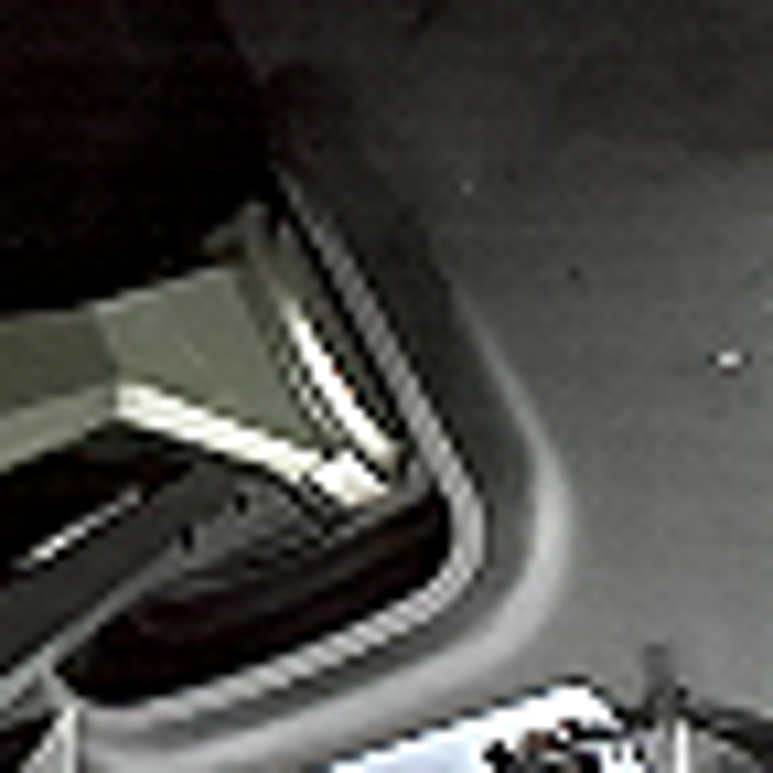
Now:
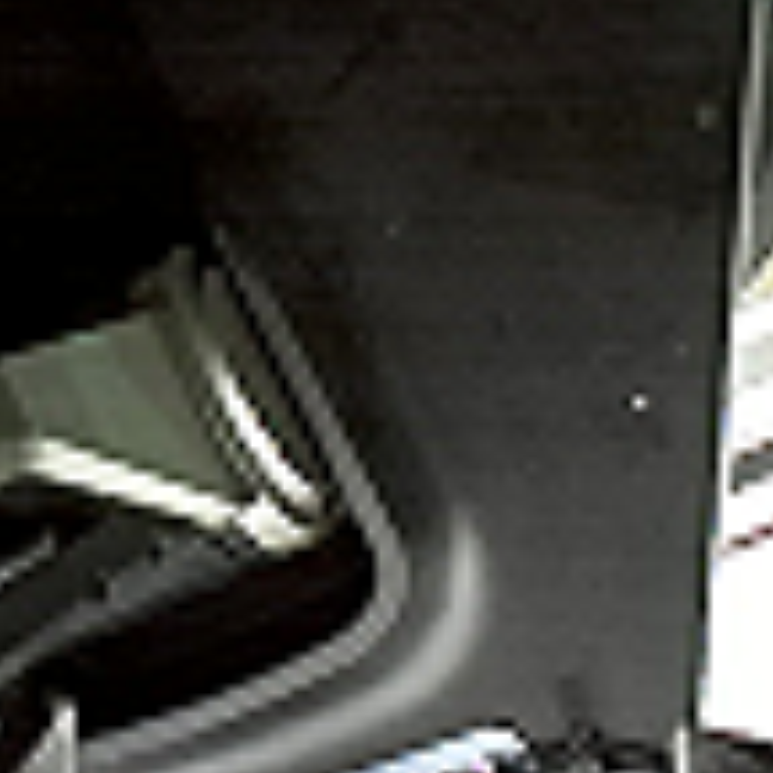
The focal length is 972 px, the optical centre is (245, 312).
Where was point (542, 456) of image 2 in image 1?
[625, 412]
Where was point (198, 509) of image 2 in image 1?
[273, 456]
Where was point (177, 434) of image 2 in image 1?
[255, 380]
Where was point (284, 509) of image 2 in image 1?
[360, 460]
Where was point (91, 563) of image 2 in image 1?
[179, 509]
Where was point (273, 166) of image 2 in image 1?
[346, 121]
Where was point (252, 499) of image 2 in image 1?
[329, 452]
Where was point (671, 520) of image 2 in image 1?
[763, 481]
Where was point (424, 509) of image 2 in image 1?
[500, 462]
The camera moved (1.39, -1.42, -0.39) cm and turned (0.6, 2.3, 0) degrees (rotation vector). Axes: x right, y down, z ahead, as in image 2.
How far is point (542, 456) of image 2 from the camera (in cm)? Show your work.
Same point in image 1: (625, 412)
Lens distortion: small
Corrected for the turn = (625, 412) rotated by (-0.6, -2.3, 0) degrees = (581, 421)
Disparity in x = 581 - 542 = 39 px
Pixels from centre = 581 - 245 = 336 px
Depth = (focal length × move right - pixels from centre × move ahead) / disparity = (972 × 1.39 - 336 × (-0.39)) / 39 = (1351.08 - (-131.04)) / 39 = 1482.12 / 39 = 38.0 cm
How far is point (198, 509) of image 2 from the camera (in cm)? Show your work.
Same point in image 1: (273, 456)
Lens distortion: small
Corrected for the turn = (273, 456) rotated by (-0.6, -2.3, 0) degrees = (234, 466)
Disparity in y = 466 - 509 = -43 px
Pixels from centre = 466 - 312 = 154 px
Depth = (focal length × move down - pixels from centre × move ahead) / disparity = (972 × (-1.42) - 154 × (-0.39)) / (-43) = (-1380.24 - (-60.06)) / (-43) = -1320.18 / (-43) = 30.7 cm
